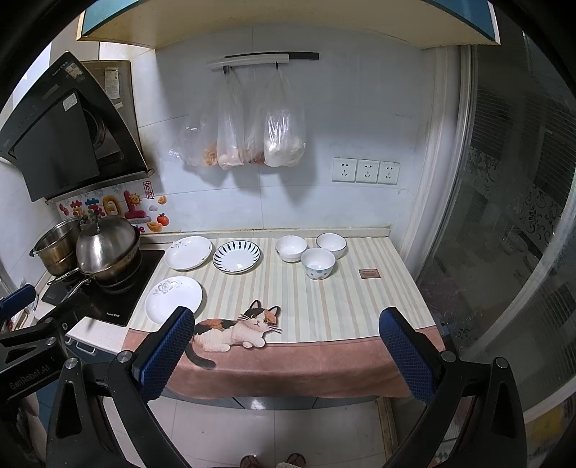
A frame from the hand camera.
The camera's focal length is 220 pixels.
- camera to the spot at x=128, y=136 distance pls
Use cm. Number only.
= 50
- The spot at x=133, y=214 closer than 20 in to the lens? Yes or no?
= No
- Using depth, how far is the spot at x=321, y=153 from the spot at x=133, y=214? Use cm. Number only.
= 83
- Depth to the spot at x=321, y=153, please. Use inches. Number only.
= 28
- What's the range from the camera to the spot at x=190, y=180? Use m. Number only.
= 0.75
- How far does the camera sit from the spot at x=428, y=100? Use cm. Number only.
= 55
